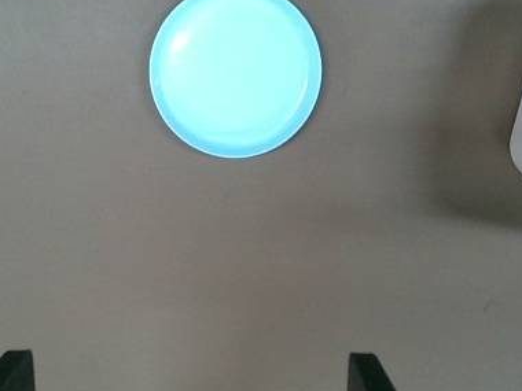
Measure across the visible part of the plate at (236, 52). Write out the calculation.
Real size ≈ 18.4 cm
Opposite edges: (150, 69), (320, 69)
Size in the image = 320 − 150 = 170 px
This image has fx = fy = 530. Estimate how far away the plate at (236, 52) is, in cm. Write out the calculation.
Depth = focal length × real size / size in the image = 530 × 18.4 / 170 = 57.4 cm
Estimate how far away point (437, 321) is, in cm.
64.8
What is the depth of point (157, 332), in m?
0.661
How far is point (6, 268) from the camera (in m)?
0.649
